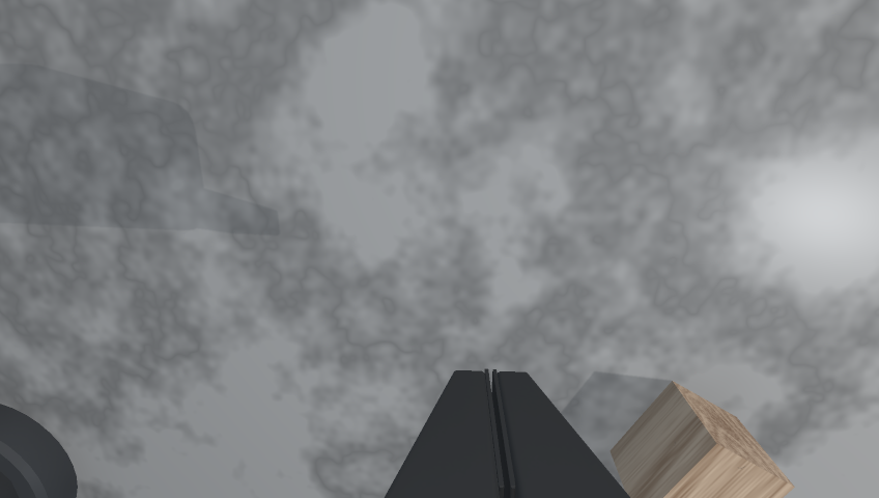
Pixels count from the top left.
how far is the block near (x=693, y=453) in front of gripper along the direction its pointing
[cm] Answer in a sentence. In the gripper's forward direction, the gap from the tips to the block near (x=693, y=453) measures 4.8 cm.
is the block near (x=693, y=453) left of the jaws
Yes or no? No.
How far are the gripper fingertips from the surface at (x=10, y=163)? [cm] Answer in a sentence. The gap from the gripper tips to the surface at (x=10, y=163) is around 23.6 cm.
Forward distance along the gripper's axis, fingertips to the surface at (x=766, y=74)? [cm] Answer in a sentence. The approach depth from the fingertips to the surface at (x=766, y=74) is about 8.3 cm.
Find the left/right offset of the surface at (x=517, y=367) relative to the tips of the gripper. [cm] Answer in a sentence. The lateral move that lines the hand up with the surface at (x=517, y=367) is 2.2 cm right.
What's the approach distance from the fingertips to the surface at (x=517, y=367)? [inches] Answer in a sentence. The surface at (x=517, y=367) lies ahead of the gripper tips, along the gripper axis, by 3.5 in.
